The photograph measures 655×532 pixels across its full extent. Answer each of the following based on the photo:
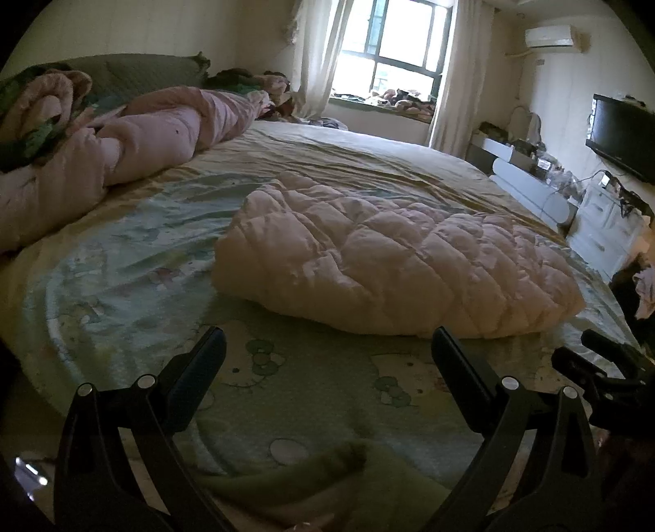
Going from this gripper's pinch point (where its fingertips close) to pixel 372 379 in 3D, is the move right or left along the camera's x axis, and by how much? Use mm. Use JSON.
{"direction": "right", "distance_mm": 47}

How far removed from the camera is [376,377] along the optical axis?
0.242 meters

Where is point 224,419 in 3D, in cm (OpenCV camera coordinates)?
(-9.3, 14.5, 18.1)

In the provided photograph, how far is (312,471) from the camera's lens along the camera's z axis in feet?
0.509

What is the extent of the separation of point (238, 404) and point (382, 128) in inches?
119.42

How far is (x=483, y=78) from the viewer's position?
1931mm

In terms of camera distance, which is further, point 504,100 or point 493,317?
point 504,100

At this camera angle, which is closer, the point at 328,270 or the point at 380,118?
the point at 328,270

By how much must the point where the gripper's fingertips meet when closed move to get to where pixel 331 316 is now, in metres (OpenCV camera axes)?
(0.005, 0.022, 0.119)

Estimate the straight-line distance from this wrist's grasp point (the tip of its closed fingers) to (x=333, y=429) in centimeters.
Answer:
13.3

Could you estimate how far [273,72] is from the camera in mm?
2211

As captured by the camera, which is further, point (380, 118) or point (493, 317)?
point (380, 118)

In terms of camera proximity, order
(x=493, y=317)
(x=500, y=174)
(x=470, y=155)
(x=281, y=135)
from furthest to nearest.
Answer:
(x=470, y=155), (x=500, y=174), (x=281, y=135), (x=493, y=317)

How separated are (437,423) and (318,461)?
0.123 m

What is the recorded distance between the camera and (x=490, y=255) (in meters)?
0.321

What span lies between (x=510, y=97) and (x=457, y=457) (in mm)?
3532

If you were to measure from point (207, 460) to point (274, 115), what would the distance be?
7.404ft

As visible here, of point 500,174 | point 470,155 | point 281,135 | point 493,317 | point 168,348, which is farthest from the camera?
point 470,155

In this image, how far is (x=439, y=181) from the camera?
0.923 meters

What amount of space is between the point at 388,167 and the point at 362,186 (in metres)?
0.303

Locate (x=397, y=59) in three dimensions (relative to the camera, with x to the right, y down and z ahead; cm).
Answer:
(96.1, -276.1, 254.5)

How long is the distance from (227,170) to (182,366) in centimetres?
74.6

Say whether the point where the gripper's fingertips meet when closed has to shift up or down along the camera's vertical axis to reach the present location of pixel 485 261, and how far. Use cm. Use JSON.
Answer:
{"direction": "up", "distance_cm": 3.3}

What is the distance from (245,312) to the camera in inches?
11.37

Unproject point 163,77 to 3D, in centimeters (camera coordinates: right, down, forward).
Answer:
(-110.5, -123.1, 108.8)

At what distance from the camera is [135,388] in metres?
0.055

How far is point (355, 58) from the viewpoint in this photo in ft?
8.527
